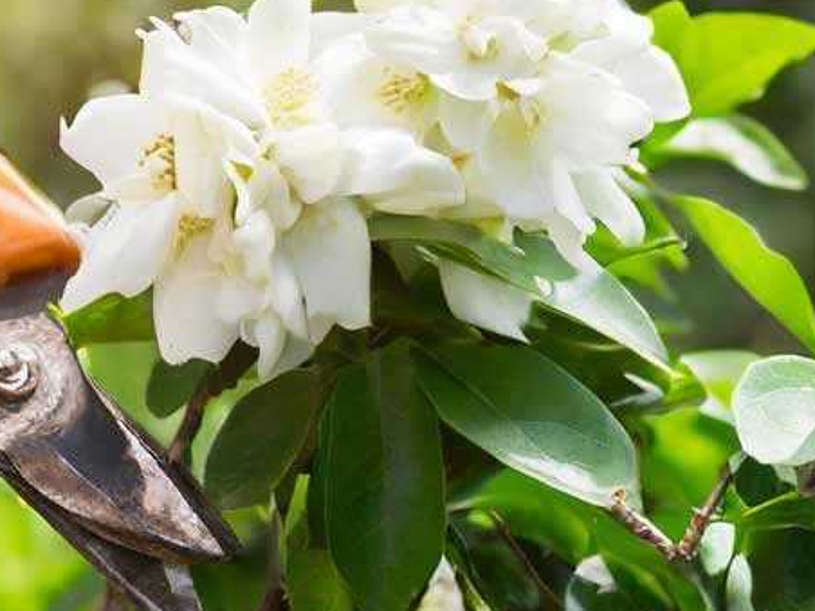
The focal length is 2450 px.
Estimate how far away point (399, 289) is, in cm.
44.5
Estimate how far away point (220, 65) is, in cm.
41.7
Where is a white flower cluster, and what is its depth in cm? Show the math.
Pixel: (372, 130)
Opposite edges: (65, 294), (641, 17)
Size in pixels = √((641 - 65)² + (294 - 17)²) = 639 px
True size ≈ 10.9 cm
Depth = focal length × true size / size in pixels = 2450 × 10.9 / 639 = 41.8 cm
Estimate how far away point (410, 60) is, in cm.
41.0
